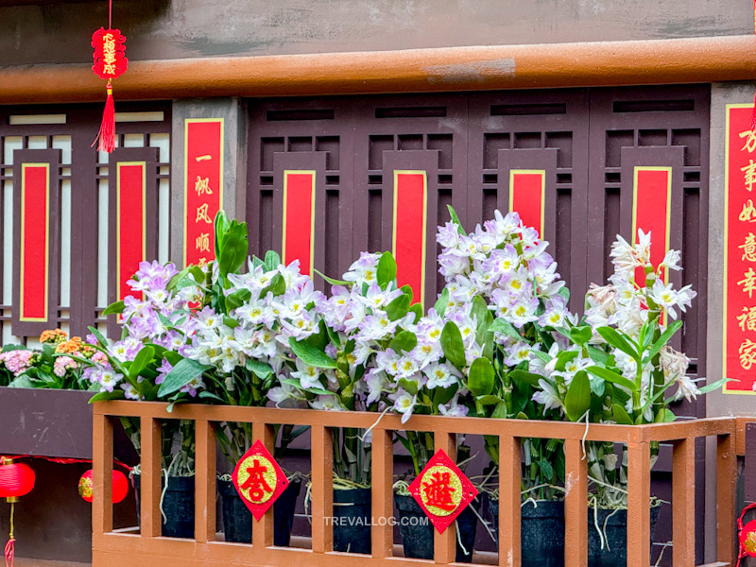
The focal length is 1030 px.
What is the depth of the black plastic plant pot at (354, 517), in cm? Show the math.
Edge pixels: (352, 488), (352, 552)
True size ≈ 18.2 cm
Size in the image = 552 - 488 = 64 px
Distance from the camera = focal length · true size / size in the image = 1030 · 18.2 / 64 = 292.9 cm
